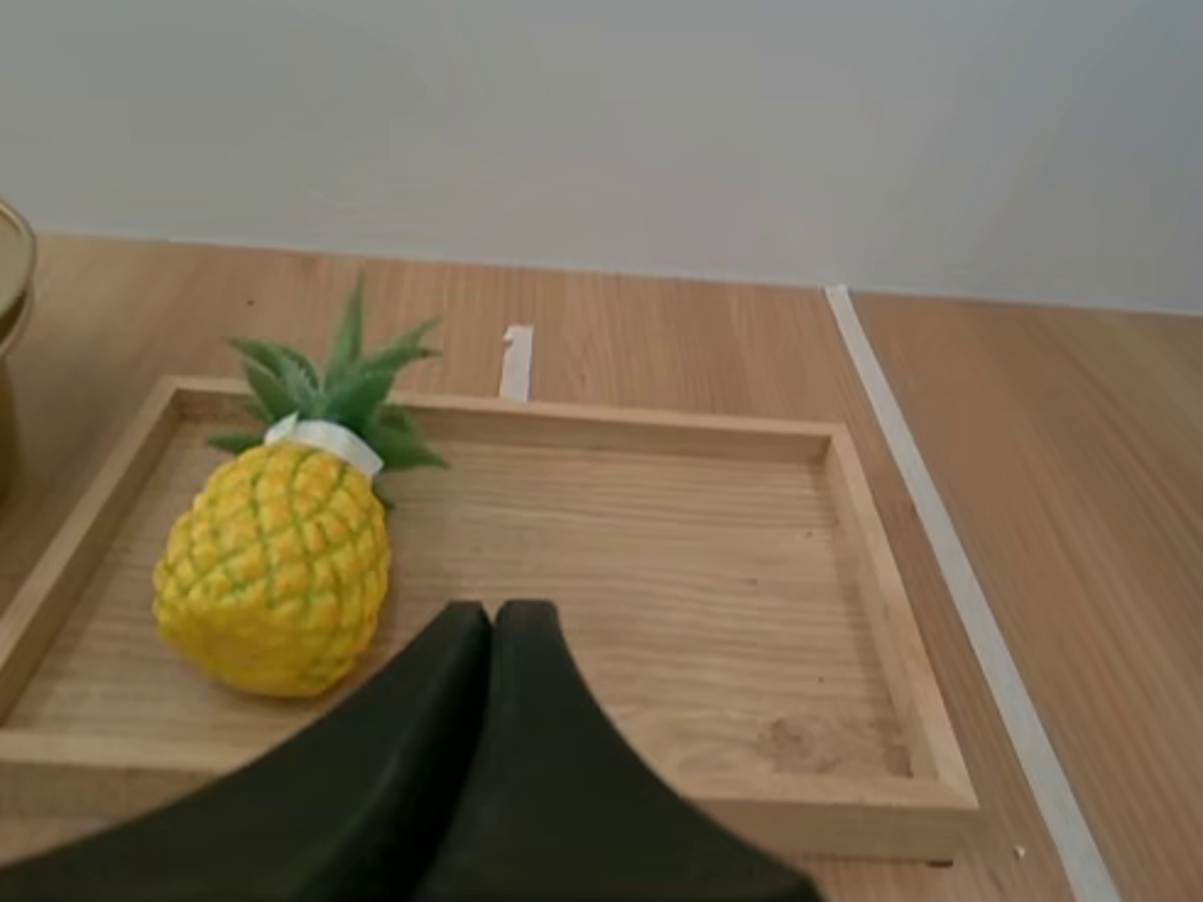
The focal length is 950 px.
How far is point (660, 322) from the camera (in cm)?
46.1
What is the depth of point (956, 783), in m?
0.244
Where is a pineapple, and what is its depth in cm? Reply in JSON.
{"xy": [270, 577], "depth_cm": 23.2}
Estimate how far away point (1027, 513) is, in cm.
37.0
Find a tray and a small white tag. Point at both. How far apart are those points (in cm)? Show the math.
Tray: pixel (711, 557), depth ≈ 32.5 cm
Small white tag: pixel (319, 435), depth ≈ 27.9 cm
Offset in the image plane ≈ 12.8 cm
Depth offset = 32.5 − 27.9 = 4.6 cm
Distance = √(offset in the image plane² + depth offset²) = √(12.8² + 4.6²) = 13.6 cm
